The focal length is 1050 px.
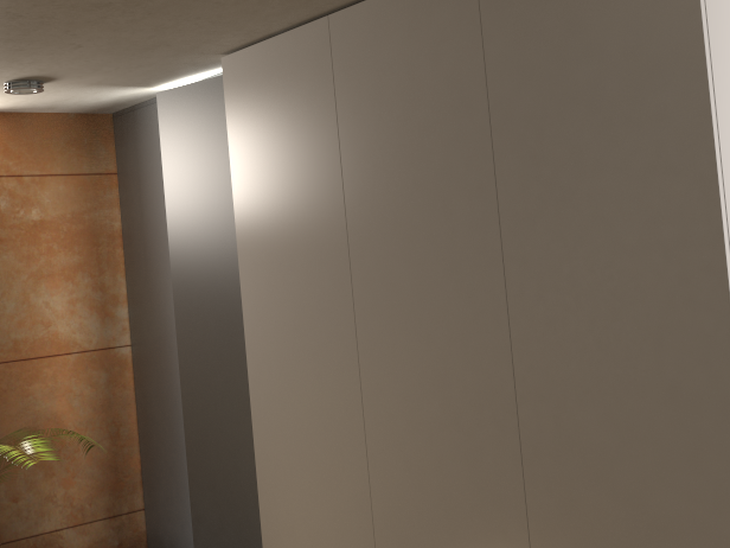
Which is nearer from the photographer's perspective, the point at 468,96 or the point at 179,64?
the point at 468,96

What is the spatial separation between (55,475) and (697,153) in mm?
4133

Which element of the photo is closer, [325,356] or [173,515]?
[325,356]

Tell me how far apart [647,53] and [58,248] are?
12.6 feet

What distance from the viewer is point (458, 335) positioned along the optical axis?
3.50 metres

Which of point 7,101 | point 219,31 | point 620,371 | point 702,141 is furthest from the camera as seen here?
point 7,101

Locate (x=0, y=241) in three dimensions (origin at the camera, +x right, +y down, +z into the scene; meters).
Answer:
(-1.91, -0.17, 5.55)

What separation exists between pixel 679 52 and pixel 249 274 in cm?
229

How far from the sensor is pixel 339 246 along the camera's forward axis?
398 centimetres

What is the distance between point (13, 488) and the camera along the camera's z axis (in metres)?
5.56

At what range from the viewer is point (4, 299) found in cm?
555

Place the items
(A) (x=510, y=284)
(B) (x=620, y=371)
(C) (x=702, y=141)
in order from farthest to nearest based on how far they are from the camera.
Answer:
(A) (x=510, y=284), (B) (x=620, y=371), (C) (x=702, y=141)

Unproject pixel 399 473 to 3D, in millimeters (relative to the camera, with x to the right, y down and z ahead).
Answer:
(126, 713, 3807)

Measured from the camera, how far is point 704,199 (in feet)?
8.90

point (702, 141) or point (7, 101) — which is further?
point (7, 101)

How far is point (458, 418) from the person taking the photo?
3.54m

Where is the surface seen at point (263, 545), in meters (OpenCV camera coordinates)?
(-0.43, 1.16, 4.58)

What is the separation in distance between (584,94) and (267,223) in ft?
5.74

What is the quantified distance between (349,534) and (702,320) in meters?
1.85

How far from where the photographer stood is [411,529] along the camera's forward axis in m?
3.78

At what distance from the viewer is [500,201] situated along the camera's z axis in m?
3.29

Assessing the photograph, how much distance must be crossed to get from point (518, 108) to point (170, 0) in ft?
4.19

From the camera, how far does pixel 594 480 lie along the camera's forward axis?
122 inches
